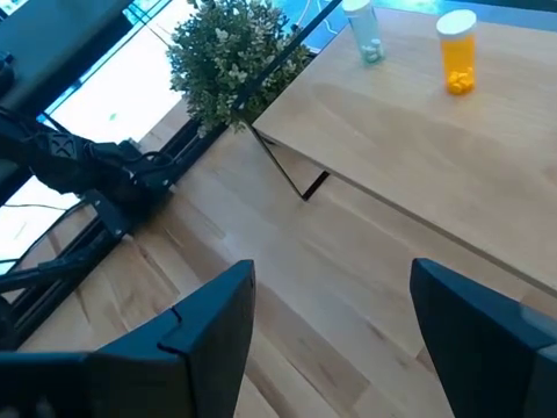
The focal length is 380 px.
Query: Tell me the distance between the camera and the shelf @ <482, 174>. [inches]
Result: About 10.1in
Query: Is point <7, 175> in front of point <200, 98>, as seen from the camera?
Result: No
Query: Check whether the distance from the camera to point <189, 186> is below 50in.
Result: Yes
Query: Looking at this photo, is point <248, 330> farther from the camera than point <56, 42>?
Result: No
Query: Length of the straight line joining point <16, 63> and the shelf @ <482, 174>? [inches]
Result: About 39.7in
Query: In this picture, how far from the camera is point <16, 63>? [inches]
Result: About 34.7in
